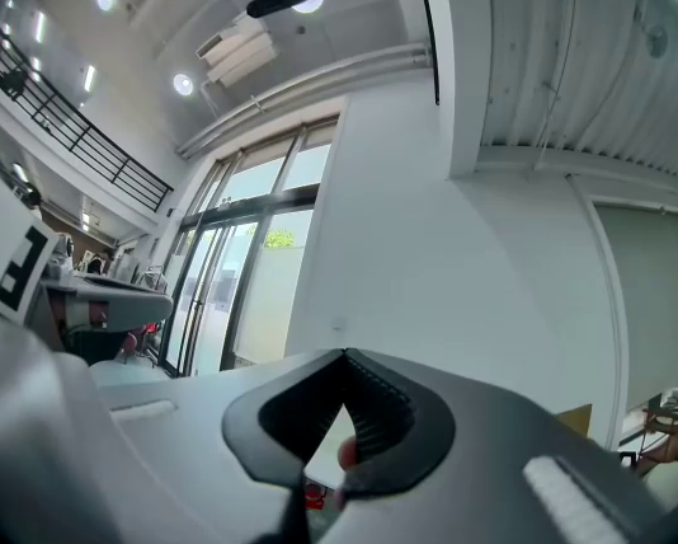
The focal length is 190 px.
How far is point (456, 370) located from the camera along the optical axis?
902 millimetres

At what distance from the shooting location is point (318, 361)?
9.6 centimetres

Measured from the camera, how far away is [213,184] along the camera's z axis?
3610 mm

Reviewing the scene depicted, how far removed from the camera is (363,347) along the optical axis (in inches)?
44.82

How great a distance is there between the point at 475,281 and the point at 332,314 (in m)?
0.929

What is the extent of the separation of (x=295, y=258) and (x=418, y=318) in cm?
135.7

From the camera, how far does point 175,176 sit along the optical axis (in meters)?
3.956

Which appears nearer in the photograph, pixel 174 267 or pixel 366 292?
pixel 366 292

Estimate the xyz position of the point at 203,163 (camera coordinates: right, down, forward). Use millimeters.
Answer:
(-3326, -2565, 3693)

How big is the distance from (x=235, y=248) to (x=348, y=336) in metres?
2.048

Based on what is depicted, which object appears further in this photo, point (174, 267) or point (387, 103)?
point (174, 267)

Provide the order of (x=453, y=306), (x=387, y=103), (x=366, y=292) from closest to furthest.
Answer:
(x=453, y=306) < (x=366, y=292) < (x=387, y=103)

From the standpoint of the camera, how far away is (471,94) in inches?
25.30

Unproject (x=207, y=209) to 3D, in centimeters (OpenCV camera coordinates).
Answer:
(-252.8, -115.7, 315.7)

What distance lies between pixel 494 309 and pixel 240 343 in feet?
7.384

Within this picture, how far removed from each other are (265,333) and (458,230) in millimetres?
1884

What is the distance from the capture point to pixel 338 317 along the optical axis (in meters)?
1.254

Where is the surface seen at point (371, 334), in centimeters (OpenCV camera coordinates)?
(19.5, 38.6, 114.6)

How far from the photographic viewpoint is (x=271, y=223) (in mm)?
2353

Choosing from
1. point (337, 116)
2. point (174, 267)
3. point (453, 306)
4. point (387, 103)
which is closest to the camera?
point (453, 306)

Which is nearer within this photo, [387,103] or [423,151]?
[423,151]

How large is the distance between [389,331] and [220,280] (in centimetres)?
224.8

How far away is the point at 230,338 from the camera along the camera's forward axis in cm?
190.6
